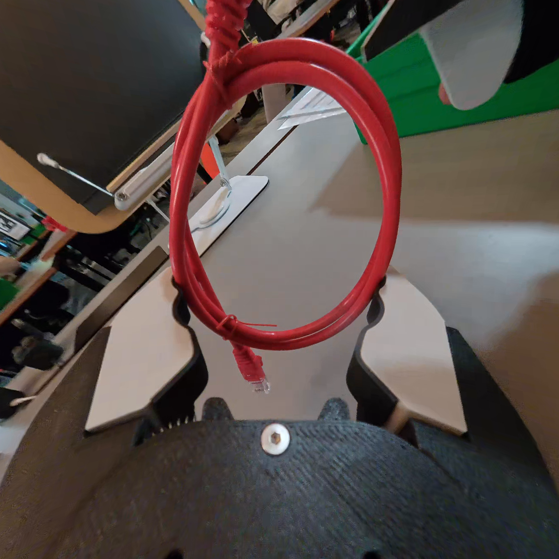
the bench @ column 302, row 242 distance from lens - 28.9 centimetres
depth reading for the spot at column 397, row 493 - 4.3 centimetres
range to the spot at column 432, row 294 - 17.5 centimetres
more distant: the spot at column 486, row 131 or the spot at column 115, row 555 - the spot at column 486, row 131
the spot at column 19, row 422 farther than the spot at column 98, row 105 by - 10.6 centimetres
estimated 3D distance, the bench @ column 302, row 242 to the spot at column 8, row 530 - 27.4 centimetres
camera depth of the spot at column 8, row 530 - 4.2 centimetres
